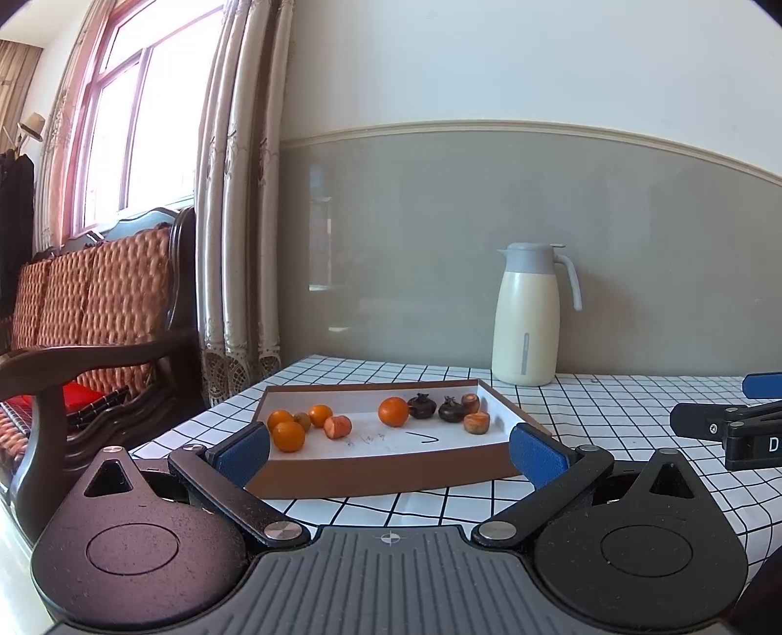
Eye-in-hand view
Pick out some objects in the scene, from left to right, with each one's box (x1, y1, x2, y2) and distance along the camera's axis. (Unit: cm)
1. beige curtain: [196, 0, 293, 404]; 75.6 cm
2. brown and white tray: [246, 380, 549, 499]; 33.9 cm
3. orange fruit: [266, 409, 294, 432]; 44.2 cm
4. orange fruit: [271, 421, 305, 452]; 41.2 cm
5. brown round fruit: [293, 412, 312, 432]; 47.1 cm
6. orange fruit: [308, 404, 333, 428]; 48.4 cm
7. orange fruit: [378, 397, 409, 427]; 49.2 cm
8. brown round fruit: [407, 393, 437, 420]; 52.6 cm
9. brown round fruit: [438, 396, 467, 423]; 51.5 cm
10. brown round fruit: [463, 412, 490, 435]; 47.6 cm
11. cream thermos jug: [492, 243, 582, 386]; 65.4 cm

